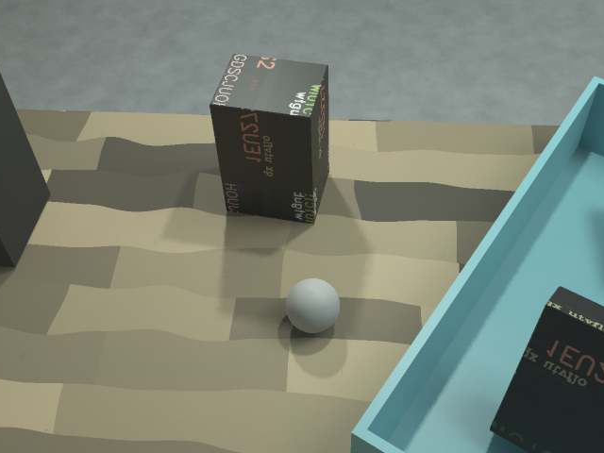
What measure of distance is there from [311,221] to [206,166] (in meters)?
0.118

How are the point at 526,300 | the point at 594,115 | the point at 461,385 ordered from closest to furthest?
the point at 461,385, the point at 526,300, the point at 594,115

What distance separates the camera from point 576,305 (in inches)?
18.13

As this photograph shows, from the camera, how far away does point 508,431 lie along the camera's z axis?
0.487m

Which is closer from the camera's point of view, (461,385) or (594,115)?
(461,385)

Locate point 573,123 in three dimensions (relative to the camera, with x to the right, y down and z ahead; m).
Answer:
(0.215, -0.082, 0.603)

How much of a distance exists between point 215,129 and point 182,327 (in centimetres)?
15.1

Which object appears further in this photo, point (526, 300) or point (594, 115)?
point (594, 115)

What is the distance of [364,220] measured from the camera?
0.638 m

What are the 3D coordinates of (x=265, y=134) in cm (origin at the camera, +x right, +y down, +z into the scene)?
(-2.7, -6.9, 56.9)

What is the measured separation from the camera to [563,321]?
44.9 cm

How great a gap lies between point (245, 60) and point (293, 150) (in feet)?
0.268

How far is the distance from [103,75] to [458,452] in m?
1.707

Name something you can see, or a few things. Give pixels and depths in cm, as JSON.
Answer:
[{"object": "box", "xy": [273, 137], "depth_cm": 57.0}, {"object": "ball", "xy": [312, 305], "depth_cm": 54.0}]

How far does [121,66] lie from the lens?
79.56 inches

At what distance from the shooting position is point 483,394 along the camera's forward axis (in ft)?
1.733

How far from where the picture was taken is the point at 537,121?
6.018 ft

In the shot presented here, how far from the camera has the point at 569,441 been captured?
0.467m
